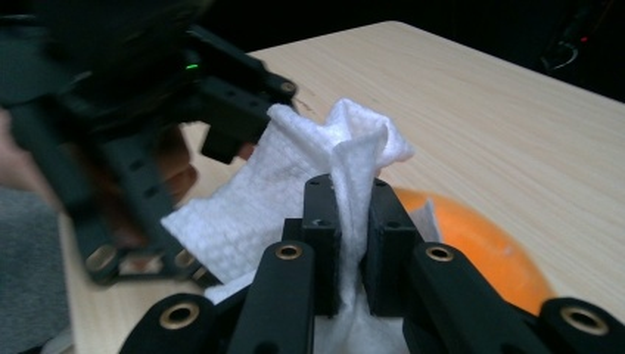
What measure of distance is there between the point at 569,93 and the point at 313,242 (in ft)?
1.65

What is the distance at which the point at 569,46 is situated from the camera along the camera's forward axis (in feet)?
5.00

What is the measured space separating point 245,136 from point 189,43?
4.5cm

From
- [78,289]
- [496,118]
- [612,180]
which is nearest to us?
[78,289]

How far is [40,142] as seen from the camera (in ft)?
0.32

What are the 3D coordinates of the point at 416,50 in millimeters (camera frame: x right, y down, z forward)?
(172, -207, 525)

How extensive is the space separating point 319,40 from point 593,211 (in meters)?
0.45

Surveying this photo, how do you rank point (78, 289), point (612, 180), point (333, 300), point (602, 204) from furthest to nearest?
1. point (612, 180)
2. point (602, 204)
3. point (78, 289)
4. point (333, 300)

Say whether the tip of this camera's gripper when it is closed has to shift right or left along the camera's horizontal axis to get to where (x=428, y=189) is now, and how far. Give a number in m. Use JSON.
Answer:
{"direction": "right", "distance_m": 0.095}

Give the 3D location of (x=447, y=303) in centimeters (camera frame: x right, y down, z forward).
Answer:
(2.2, 2.0, 5.2)

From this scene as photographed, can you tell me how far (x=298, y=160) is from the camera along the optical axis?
119mm

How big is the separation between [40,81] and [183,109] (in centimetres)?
4.6

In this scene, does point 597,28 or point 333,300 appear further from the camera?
point 597,28

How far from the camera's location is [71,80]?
4.26 inches

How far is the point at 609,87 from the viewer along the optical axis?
1459mm

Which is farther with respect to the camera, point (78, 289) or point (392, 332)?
point (78, 289)

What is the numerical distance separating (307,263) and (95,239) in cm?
7.2

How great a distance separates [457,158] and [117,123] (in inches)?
11.68

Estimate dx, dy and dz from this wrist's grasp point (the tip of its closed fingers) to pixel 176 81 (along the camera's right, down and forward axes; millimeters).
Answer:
(-62, -44, 14)

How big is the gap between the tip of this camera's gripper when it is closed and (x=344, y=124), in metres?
0.03

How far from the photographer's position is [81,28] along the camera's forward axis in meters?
0.09

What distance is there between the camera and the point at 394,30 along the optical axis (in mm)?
603

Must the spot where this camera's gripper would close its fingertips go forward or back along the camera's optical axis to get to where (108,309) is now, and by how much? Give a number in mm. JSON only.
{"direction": "forward", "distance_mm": 92}

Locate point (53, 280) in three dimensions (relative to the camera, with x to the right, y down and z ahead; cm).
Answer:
(-78.2, 31.5, 96.2)

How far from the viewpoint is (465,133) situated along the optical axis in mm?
350

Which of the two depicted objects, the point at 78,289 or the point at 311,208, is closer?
the point at 311,208

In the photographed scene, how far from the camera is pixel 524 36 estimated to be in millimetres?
1379
